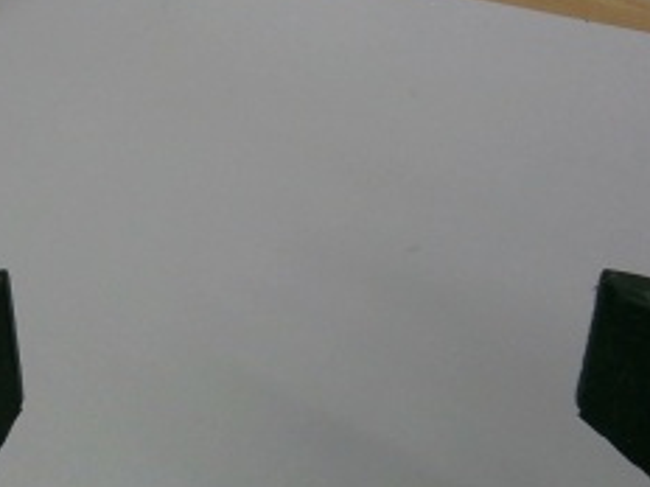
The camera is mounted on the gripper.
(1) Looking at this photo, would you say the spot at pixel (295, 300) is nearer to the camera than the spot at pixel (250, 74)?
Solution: yes
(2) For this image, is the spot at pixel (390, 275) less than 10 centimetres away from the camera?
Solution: no
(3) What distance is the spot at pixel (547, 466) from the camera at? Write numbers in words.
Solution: nineteen centimetres
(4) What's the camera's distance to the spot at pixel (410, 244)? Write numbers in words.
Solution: twenty-five centimetres
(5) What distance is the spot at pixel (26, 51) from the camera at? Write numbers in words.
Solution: thirty-six centimetres
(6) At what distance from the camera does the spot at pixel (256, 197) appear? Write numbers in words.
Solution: twenty-seven centimetres
